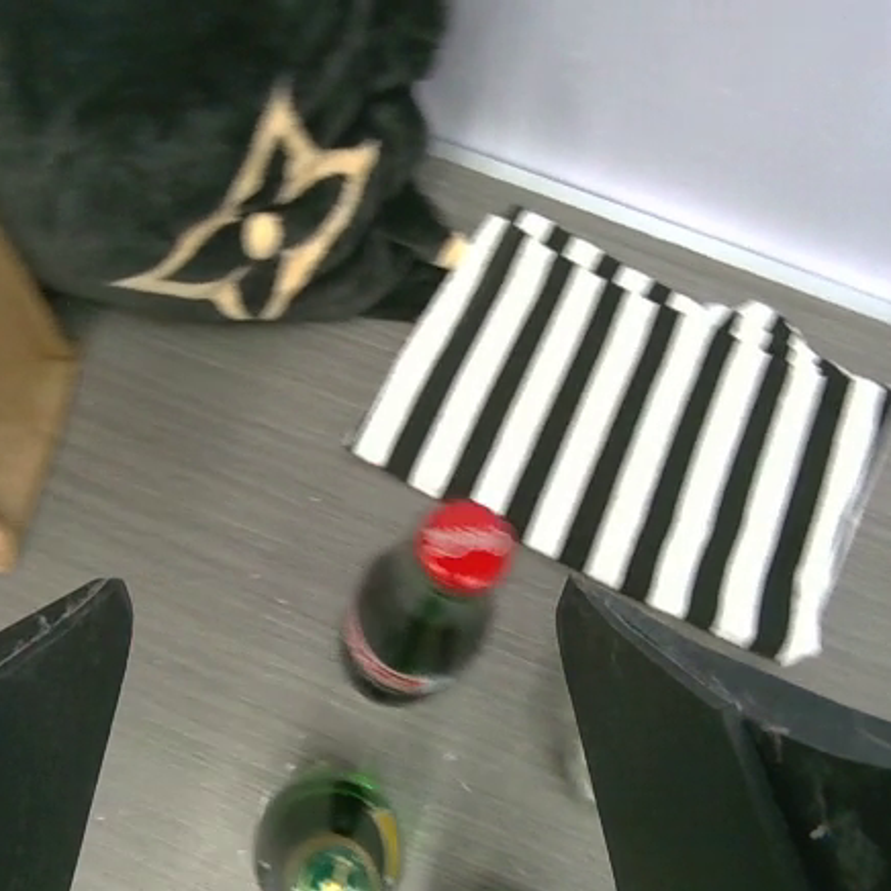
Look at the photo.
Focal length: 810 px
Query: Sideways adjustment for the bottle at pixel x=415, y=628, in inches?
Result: 1 inch to the right
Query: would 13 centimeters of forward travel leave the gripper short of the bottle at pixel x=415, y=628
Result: no
